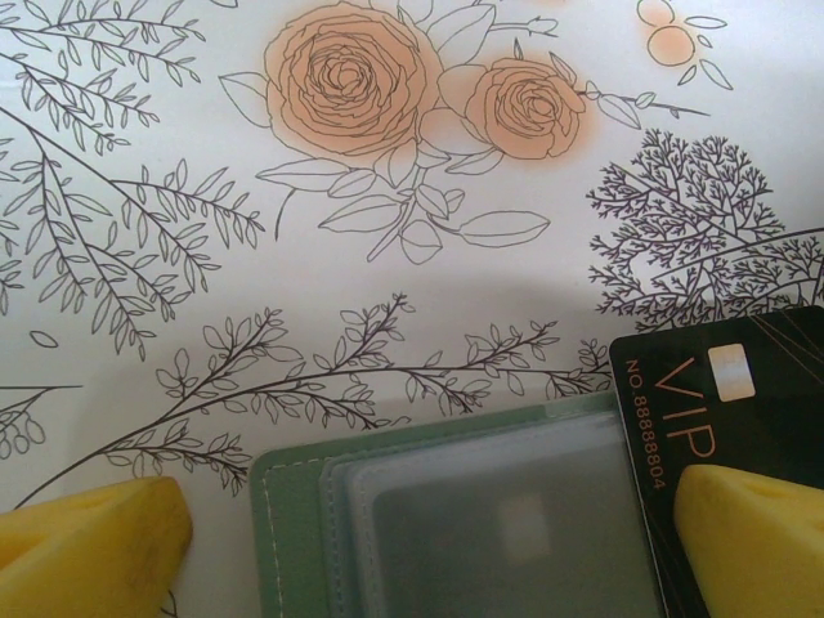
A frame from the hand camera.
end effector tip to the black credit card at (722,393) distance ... 0.061m.
